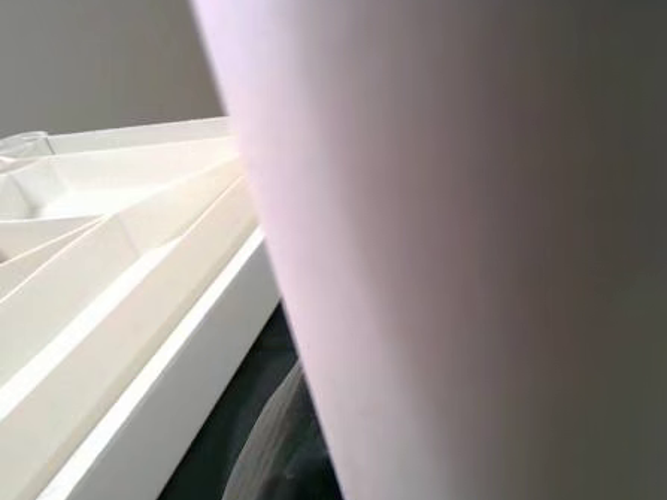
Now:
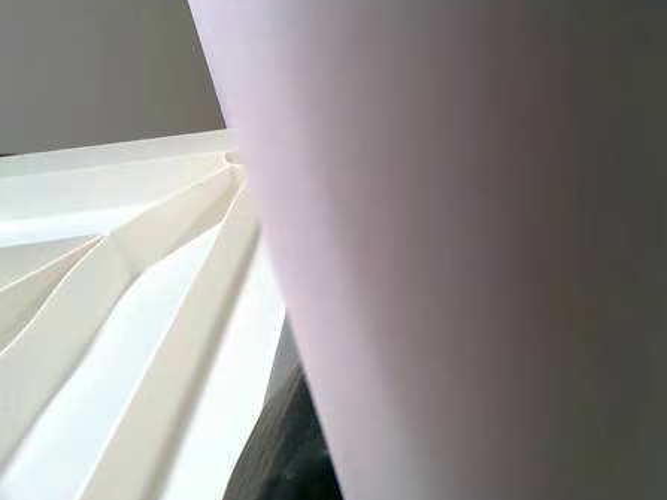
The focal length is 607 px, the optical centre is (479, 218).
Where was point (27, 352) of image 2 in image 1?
[27, 332]
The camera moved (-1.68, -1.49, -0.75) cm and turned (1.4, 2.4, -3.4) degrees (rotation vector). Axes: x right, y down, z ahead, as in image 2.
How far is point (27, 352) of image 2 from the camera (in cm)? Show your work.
In image 1: (27, 332)
Lens distortion: small
With the camera's turn undone = (27, 332) rotated by (-1.4, -2.4, 3.4) degrees = (-23, 323)
Parallax in x = -23 − 27 = -50 px
Pixels from centre = -23 − 479 = -502 px
Depth = (focal length × move right − pixels from centre × move ahead) / parallax = (607 × (-1.68) − (-502) × (-0.75)) / (-50) = (-1019.76 − 376.5) / (-50) = -1396.26 / (-50) = 27.9 cm
